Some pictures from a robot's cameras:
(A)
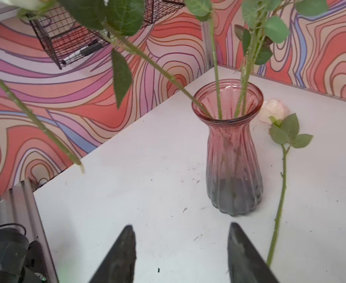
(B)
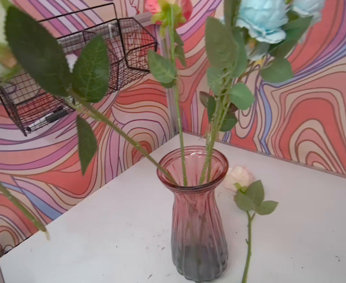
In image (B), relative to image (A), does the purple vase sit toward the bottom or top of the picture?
bottom
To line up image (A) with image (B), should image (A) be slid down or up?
down
